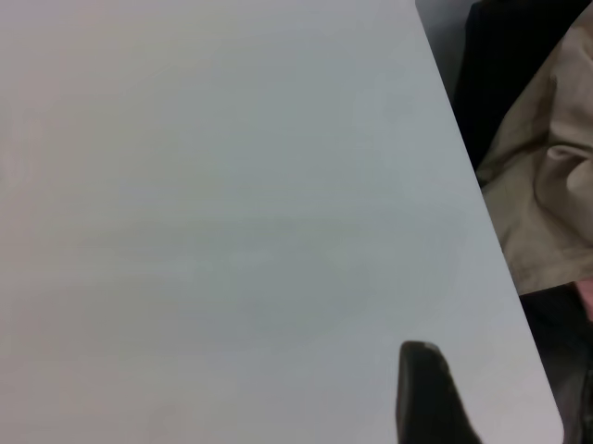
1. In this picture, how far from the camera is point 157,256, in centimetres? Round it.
The depth of point 157,256 is 53 centimetres.
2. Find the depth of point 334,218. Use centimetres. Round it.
The camera sees point 334,218 at a depth of 56 centimetres.
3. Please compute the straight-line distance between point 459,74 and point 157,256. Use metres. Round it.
From point 459,74 to point 157,256 it is 0.79 metres.
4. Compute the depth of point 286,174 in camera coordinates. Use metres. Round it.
In camera coordinates, point 286,174 has a depth of 0.59 metres.
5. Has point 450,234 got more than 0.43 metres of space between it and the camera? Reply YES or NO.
YES.
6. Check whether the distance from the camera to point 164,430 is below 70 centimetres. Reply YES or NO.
YES.
